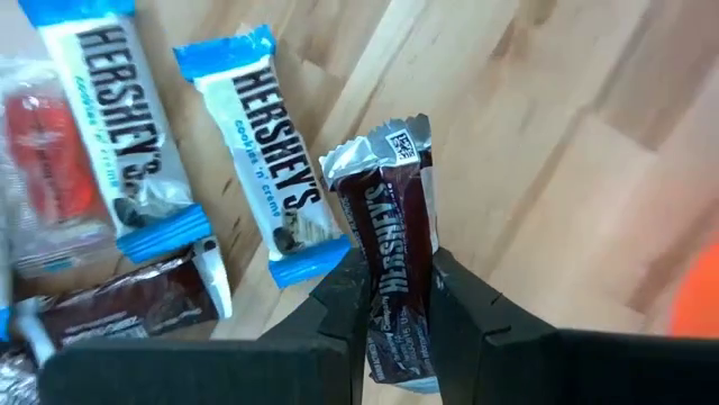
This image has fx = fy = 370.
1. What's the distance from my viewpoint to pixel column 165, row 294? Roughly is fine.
Its depth is about 5 inches.
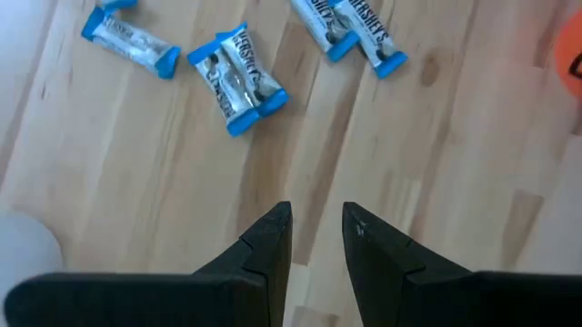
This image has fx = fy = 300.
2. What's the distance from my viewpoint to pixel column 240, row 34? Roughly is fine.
Its depth is about 11 inches.
